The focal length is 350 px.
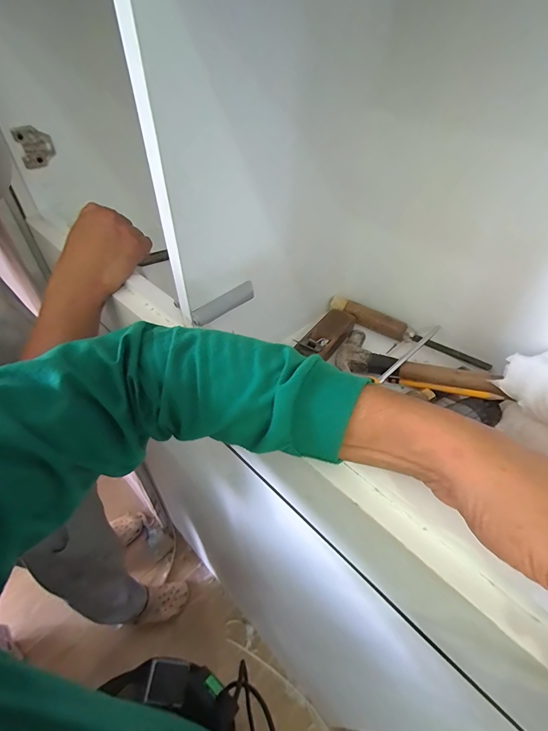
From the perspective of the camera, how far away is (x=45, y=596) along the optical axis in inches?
43.06

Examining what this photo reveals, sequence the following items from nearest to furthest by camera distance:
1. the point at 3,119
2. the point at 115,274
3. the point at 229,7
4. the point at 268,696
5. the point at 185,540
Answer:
the point at 229,7 → the point at 115,274 → the point at 3,119 → the point at 268,696 → the point at 185,540

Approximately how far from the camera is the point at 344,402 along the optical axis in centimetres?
22.3

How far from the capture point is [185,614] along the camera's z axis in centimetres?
123.3

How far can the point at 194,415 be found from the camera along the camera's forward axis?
255 mm

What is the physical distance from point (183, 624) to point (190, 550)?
0.755ft

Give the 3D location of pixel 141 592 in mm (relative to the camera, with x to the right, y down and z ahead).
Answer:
(-439, 751, 1163)

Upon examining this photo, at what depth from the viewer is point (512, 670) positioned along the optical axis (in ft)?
0.74

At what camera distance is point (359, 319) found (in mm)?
511

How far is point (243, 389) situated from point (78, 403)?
0.11 m

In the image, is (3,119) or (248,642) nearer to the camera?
(3,119)

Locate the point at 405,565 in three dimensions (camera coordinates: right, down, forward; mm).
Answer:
(95, 144, 253)

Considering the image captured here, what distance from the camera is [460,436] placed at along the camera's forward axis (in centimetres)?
19.4

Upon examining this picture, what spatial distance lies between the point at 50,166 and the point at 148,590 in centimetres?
126.7

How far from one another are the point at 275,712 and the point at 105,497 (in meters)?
0.91

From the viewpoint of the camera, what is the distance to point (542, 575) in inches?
6.36

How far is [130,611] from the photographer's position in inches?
42.93

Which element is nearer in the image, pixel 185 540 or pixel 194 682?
pixel 194 682

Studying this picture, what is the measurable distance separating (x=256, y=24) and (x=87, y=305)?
313 millimetres

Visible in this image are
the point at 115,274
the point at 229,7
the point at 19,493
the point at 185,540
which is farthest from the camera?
the point at 185,540

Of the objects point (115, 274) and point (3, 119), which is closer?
point (115, 274)

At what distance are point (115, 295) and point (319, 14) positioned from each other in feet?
1.08

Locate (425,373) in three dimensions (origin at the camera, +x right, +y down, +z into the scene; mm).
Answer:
(180, 10, 417)
